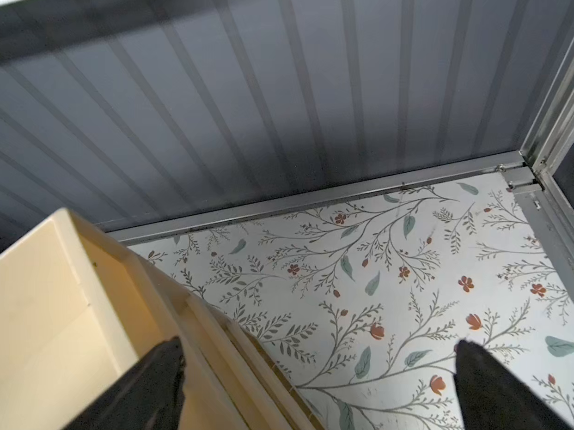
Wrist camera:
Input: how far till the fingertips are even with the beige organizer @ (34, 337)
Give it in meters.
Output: 0.052m or so.
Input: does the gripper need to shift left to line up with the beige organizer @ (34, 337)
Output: yes
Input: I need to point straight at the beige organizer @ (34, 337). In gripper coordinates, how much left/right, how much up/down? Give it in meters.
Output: Go 0.157m to the left and 0.057m down.
